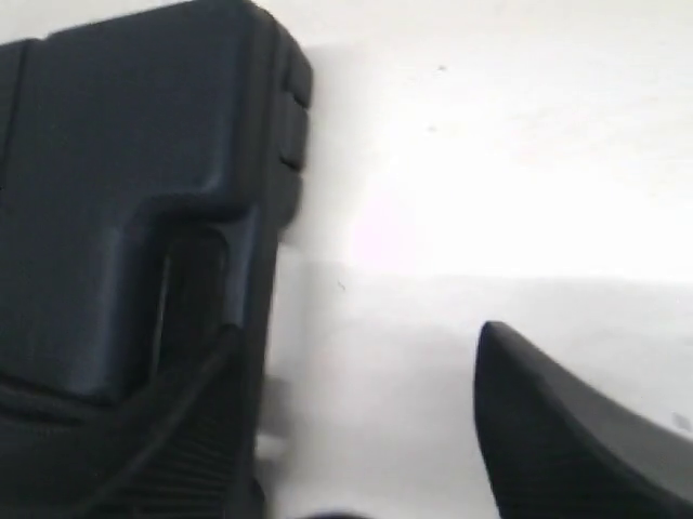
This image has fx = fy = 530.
Based on this photo, what's the distance between the point at x=81, y=370 and the point at x=564, y=390? Give it in inches. Just the number.
=> 6.5
how far is the point at x=141, y=190 from the point at x=304, y=95 in real life
Give it in inches. Just the number.
=> 2.9
please estimate depth for the point at x=606, y=189
Give it in inches. Just the number.
=> 7.4
